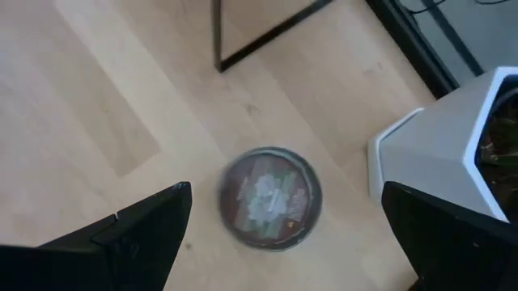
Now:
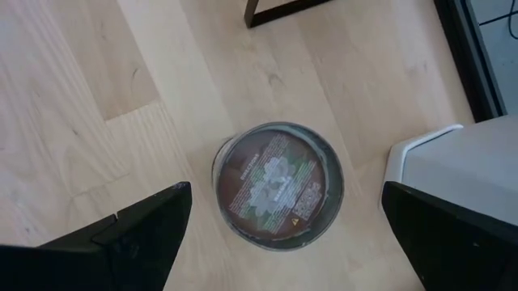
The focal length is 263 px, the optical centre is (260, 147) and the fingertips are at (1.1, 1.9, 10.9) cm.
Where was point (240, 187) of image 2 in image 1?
[239, 207]
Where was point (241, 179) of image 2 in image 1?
[238, 200]
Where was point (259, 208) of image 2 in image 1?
[258, 220]
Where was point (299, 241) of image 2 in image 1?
[296, 239]
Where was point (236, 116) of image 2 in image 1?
[226, 148]
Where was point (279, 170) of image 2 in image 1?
[267, 185]
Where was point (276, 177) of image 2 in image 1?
[266, 192]
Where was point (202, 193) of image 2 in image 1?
[212, 219]
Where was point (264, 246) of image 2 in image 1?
[268, 250]
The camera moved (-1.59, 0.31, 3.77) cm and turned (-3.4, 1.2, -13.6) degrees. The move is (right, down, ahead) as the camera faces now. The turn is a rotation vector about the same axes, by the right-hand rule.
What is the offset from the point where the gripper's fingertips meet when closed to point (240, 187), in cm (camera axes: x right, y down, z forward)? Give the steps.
Same point in image 1: (239, 207)
Lens distortion: small
Corrected for the turn = (239, 207) rotated by (3.4, -1.2, 13.6) degrees = (222, 184)
Disparity in x = 222 - 240 = -18 px
Pixels from centre = 222 - 260 = -38 px
Depth = (focal length × move right - pixels from centre × move ahead) / disparity = (263 × (-1.59) - (-38) × 3.77) / (-18) = (-418.17 - (-143.26)) / (-18) = -274.91 / (-18) = 15.3 cm
Right of the camera = (x - centre x) × depth / focal length = (240 - 260) × 15.3 / 263 = -1.2 cm
Down from the camera = (y - centre y) × depth / focal length = (187 - 147) × 15.3 / 263 = 2.3 cm
From the fingertips = (right, down, depth) - fingertips = (-1.2, 2.3, 15.3) - (1.1, 1.9, 10.9) = (-2.3, 0.4, 4.4) cm
Would closing now pinch that exact spot? no
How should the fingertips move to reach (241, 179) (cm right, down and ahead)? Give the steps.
Same point in image 1: (238, 200)
Lens distortion: small
Corrected for the turn = (238, 200) rotated by (3.4, -1.2, 13.6) degrees = (223, 177)
Disparity in x = 223 - 241 = -18 px
Pixels from centre = 223 - 260 = -37 px
Depth = (focal length × move right - pixels from centre × move ahead) / disparity = (263 × (-1.59) - (-37) × 3.77) / (-18) = (-418.17 - (-139.49)) / (-18) = -278.68 / (-18) = 15.5 cm
Right of the camera = (x - centre x) × depth / focal length = (241 - 260) × 15.5 / 263 = -1.1 cm
Down from the camera = (y - centre y) × depth / focal length = (179 - 147) × 15.5 / 263 = 1.9 cm
From the fingertips = (right, down, depth) - fingertips = (-1.1, 1.9, 15.5) - (1.1, 1.9, 10.9) = (-2.2, 0.0, 4.6) cm
Would closing now pinch that exact spot? no
